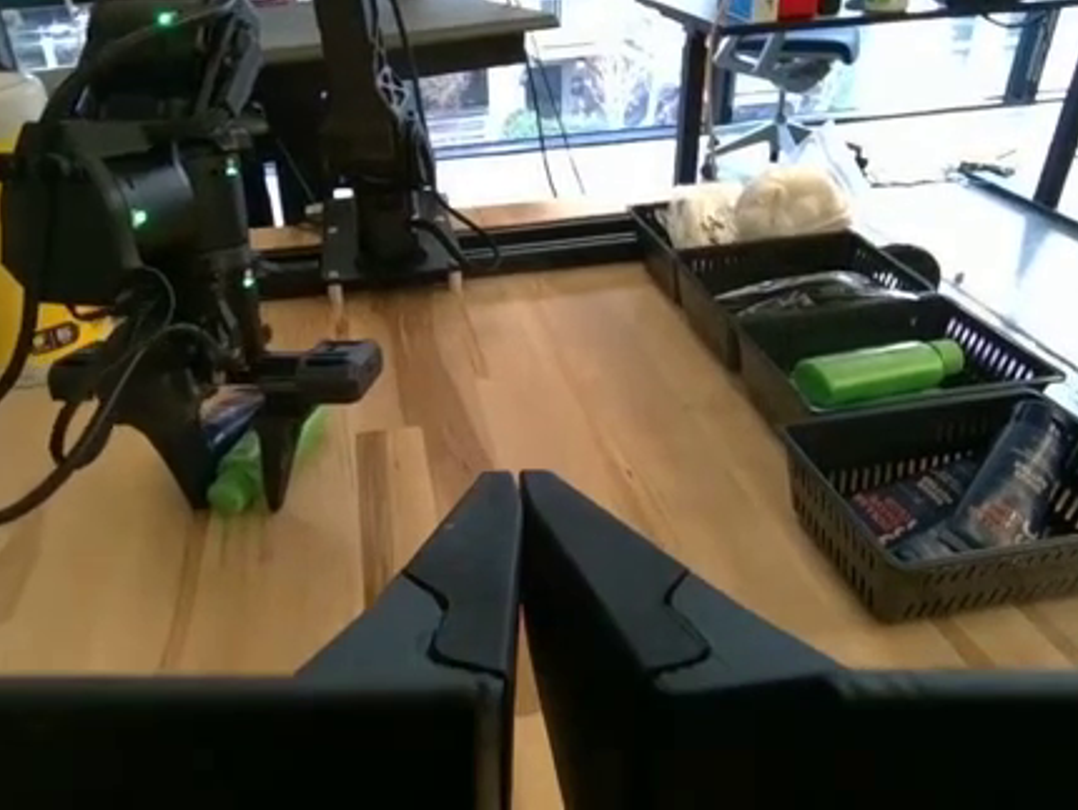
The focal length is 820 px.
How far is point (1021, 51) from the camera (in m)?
3.641
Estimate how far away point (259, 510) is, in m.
0.481
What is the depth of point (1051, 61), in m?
3.613
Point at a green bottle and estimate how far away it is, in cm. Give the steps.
Position in the image: (861, 374)
Endpoints: (799, 386), (964, 359)
Span in pixels = √((964 - 799)² + (386 - 359)²) = 167 px
Real span ≈ 10.5 cm
Depth = focal length × real span / span in pixels = 820 × 10.5 / 167 = 51.6 cm
